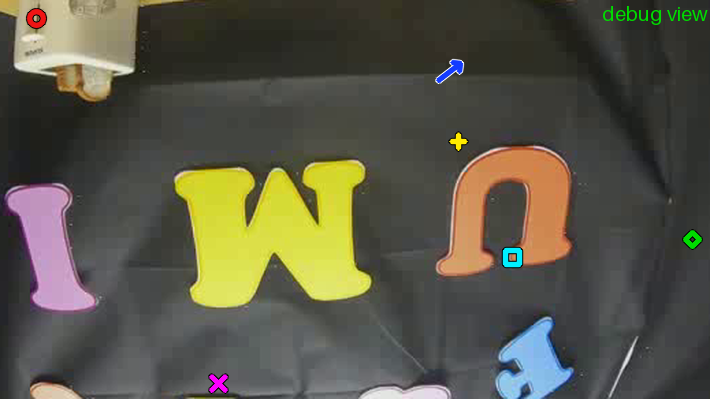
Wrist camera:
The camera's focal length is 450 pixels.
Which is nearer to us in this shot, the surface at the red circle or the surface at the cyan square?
surface at the red circle

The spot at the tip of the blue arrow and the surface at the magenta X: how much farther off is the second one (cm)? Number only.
12.0

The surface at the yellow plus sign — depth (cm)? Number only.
75.3

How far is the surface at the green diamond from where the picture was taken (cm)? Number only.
78.3

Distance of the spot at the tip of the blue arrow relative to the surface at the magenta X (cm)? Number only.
86.9

